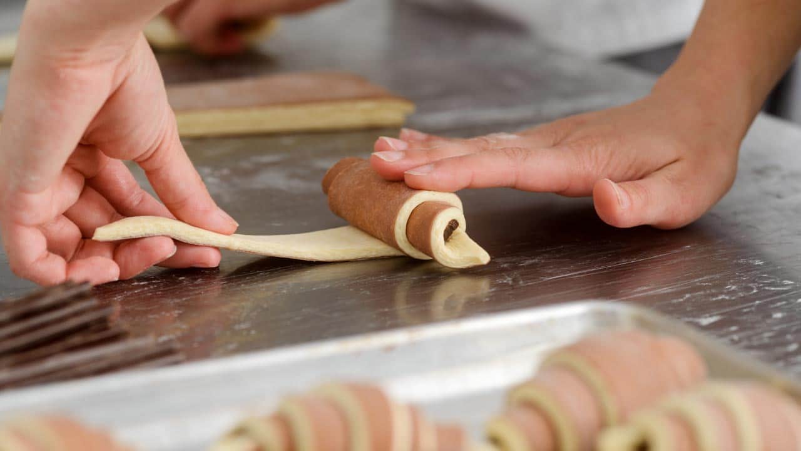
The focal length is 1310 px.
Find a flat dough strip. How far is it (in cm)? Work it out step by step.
Location: (255, 245)
Edge pixels: (99, 228), (402, 254)
Size in pixels = √((402 − 99)² + (254 − 228)²) = 304 px
True size ≈ 14.0 cm
Depth = focal length × true size / size in pixels = 1310 × 14.0 / 304 = 60.3 cm
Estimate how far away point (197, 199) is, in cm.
59.8
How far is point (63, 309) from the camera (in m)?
0.500
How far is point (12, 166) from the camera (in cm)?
53.4
